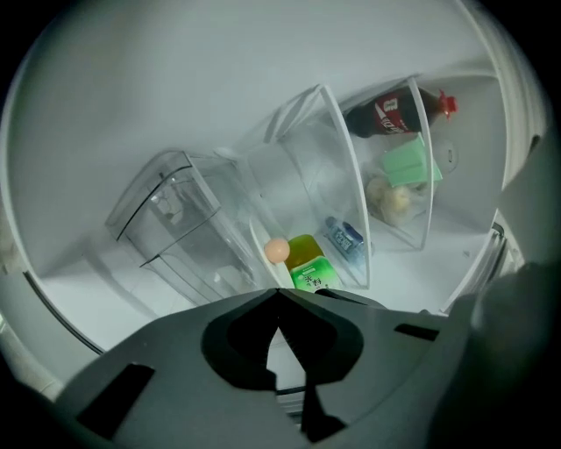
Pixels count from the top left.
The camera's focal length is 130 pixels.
Q: Estimate the true distance between the surface at (184, 279) and the surface at (188, 130). (in inches) Number only.
A: 6.2
Q: How far back from the lens is the surface at (188, 130), in inches? Number only.
A: 3.0
Q: Depth estimate for the surface at (158, 274), please. (in inches) Number only.
A: 5.0
Q: The surface at (364, 274) — depth, in inches? Number only.
A: 12.2
Q: What's the depth to the surface at (196, 223), in inches? Number only.
A: 4.5
Q: Depth reading at the surface at (184, 279), in inches? Number only.
A: 5.3
